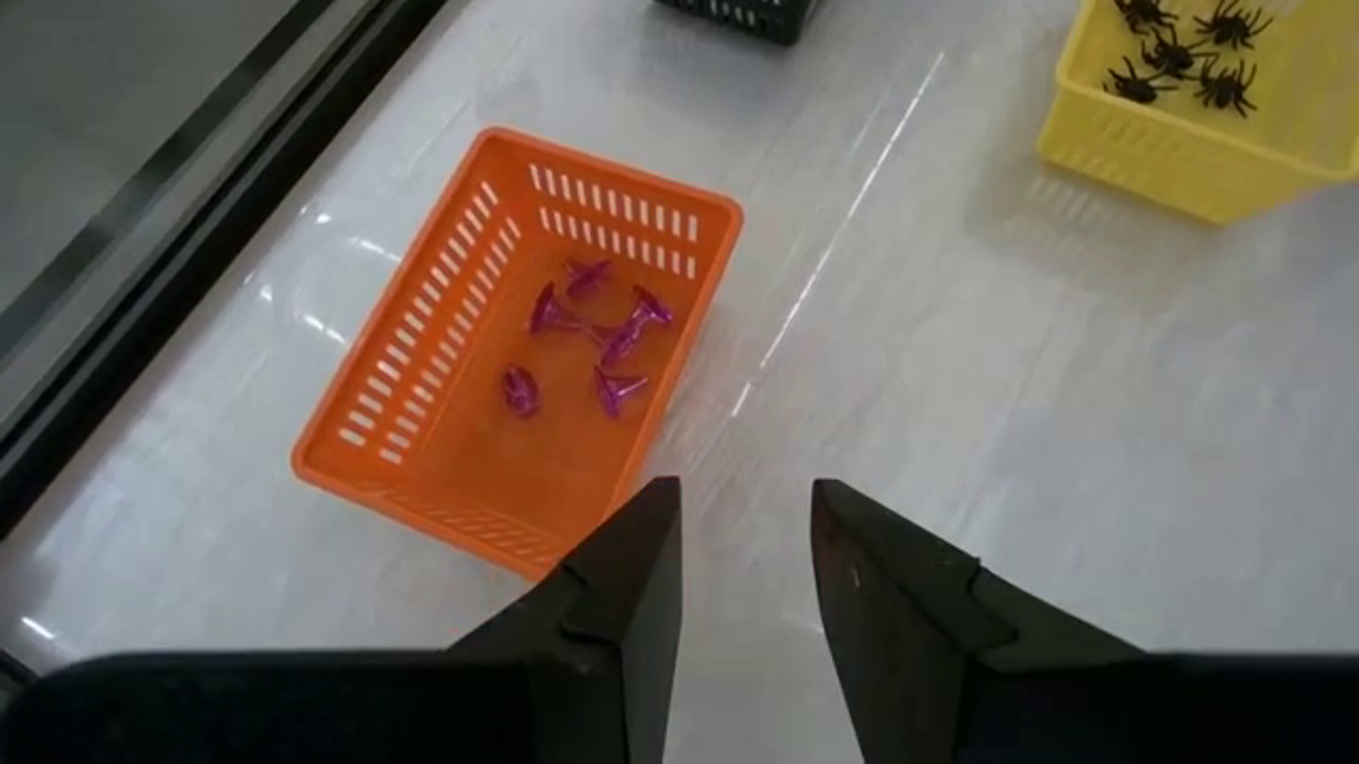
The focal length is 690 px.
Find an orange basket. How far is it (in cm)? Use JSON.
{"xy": [506, 484], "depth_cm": 28.3}
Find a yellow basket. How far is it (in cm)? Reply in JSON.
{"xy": [1211, 162], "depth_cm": 26.9}
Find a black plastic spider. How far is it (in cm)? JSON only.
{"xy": [1224, 85], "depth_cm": 32.4}
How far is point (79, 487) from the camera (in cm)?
29.7
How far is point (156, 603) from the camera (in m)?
0.279
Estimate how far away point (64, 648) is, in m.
0.275
